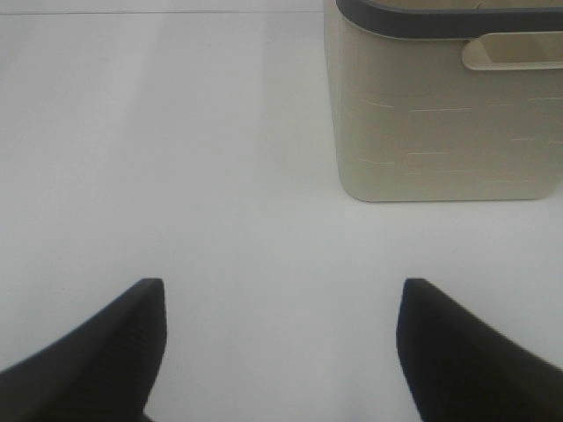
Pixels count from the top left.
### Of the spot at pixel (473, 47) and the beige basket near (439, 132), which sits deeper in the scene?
the beige basket near (439, 132)

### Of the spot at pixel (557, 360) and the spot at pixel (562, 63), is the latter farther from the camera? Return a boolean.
false

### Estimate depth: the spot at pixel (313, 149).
490 mm

